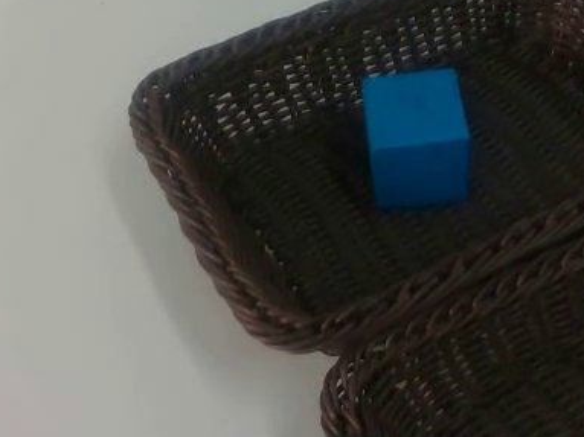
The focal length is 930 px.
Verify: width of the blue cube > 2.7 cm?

Yes

